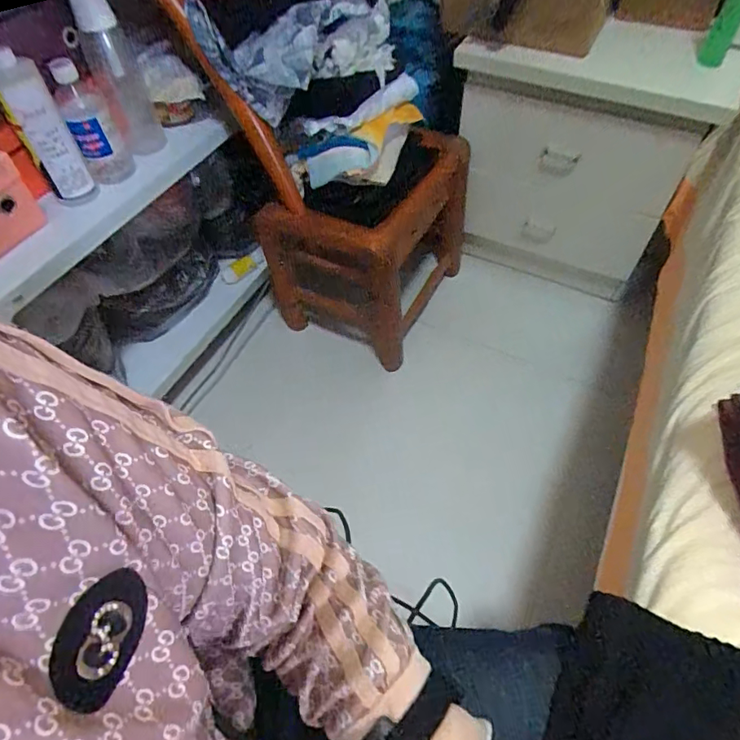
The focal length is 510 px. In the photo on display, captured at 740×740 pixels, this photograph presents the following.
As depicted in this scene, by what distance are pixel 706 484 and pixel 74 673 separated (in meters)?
0.511

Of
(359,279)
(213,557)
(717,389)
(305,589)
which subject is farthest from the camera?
(359,279)

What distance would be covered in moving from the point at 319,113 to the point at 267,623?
79.5cm

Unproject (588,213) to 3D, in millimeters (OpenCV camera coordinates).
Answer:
(487, -347, 1132)

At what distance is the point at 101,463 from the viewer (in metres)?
0.185

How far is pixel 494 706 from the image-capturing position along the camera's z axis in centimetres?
40.2

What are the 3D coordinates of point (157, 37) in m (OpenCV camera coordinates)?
(-0.317, -0.497, 0.772)

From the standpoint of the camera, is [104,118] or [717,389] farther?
[104,118]

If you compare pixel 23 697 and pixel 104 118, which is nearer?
pixel 23 697

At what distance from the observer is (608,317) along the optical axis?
49.99 inches

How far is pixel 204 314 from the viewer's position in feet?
3.997

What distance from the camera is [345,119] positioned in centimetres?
81.2

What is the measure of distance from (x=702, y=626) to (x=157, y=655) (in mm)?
419

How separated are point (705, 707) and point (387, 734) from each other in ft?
0.819

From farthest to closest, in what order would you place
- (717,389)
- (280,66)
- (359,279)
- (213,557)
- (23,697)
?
(359,279), (280,66), (717,389), (213,557), (23,697)

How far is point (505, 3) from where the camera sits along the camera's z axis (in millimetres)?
888

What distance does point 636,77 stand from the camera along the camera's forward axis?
1.217 m

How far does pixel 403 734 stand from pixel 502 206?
109.1cm

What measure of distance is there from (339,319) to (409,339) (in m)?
0.386

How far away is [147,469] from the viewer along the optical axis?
207mm

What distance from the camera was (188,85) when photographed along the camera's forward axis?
0.810 m

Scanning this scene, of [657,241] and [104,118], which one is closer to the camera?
[104,118]

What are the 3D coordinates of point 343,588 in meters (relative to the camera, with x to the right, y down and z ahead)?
(-0.016, 0.131, 0.305)
